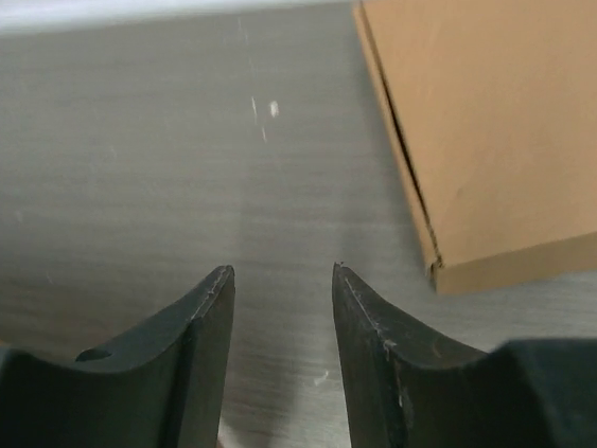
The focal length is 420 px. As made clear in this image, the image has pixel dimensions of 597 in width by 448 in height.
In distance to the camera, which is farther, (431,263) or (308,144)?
(308,144)

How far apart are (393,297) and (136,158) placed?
24.8cm

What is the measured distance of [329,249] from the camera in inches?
11.83

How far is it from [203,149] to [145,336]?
28.3 cm

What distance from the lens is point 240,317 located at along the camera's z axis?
11.97 inches

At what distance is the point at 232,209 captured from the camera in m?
0.328

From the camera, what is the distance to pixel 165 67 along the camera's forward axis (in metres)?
0.382

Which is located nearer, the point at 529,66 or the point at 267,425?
the point at 529,66

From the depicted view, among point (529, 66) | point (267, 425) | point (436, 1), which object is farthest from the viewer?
point (267, 425)

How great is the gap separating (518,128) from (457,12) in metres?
0.084

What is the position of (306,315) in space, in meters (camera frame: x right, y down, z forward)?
(0.006, 0.064, 0.293)

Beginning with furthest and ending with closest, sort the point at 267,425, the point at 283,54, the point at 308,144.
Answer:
1. the point at 283,54
2. the point at 308,144
3. the point at 267,425

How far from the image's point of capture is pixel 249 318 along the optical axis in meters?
0.302

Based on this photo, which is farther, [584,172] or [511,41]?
[511,41]

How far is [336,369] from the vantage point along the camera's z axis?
279mm

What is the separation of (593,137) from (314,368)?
8.30 inches

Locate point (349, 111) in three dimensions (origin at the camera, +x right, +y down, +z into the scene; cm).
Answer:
(3.9, -8.7, 32.3)

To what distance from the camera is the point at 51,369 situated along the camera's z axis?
0.040 m

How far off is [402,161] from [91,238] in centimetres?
27.0

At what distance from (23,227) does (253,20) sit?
0.285 meters

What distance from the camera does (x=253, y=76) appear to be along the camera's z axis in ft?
1.161

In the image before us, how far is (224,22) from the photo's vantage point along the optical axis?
0.377 metres

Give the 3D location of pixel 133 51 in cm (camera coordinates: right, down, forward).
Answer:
(-16.1, -16.8, 39.8)
